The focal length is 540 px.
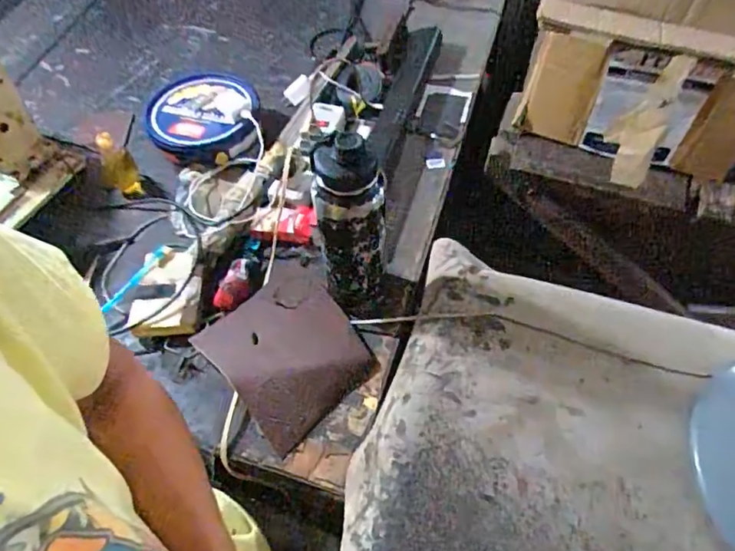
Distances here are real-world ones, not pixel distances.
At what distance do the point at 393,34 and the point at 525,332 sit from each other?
731 millimetres

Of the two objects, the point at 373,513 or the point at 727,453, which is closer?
the point at 373,513

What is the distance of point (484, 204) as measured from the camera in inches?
41.26

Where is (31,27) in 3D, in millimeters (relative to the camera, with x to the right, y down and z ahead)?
(-767, -567, 1222)

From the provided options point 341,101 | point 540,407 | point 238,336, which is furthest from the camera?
point 341,101

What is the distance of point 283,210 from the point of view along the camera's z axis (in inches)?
34.07

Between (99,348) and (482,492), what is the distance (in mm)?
420

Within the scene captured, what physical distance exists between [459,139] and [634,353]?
48.4 centimetres

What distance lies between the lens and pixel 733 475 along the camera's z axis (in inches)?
27.39

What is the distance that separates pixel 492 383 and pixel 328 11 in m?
1.01

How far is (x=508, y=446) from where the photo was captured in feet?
2.03

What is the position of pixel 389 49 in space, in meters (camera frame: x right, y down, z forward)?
(0.046, -0.476, 1.128)

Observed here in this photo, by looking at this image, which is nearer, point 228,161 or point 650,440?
point 650,440

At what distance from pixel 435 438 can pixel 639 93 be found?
0.58 m

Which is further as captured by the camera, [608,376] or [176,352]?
[176,352]

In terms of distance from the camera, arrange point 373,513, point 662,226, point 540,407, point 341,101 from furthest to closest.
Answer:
1. point 341,101
2. point 662,226
3. point 540,407
4. point 373,513

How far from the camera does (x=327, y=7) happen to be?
50.74 inches

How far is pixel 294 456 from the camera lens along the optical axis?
2.181ft

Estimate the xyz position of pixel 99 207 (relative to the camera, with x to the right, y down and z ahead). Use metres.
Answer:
(-0.462, -0.117, 0.921)

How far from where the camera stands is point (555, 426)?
0.63 meters

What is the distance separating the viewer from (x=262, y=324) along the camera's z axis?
75.7 cm

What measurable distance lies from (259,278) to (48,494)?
56.2 centimetres

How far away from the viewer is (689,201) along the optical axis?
86.2 cm
